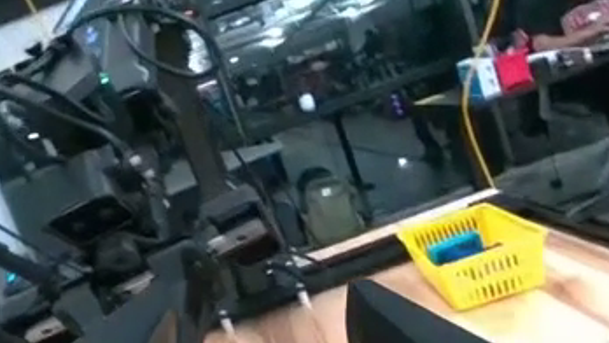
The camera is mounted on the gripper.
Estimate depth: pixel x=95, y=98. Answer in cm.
Approximately 34.9 cm.
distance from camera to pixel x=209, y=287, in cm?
34.0 cm, roughly.
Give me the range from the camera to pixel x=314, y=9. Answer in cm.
It's roughly 379.3 cm from the lens.
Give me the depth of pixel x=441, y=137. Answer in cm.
It's about 391.2 cm away.
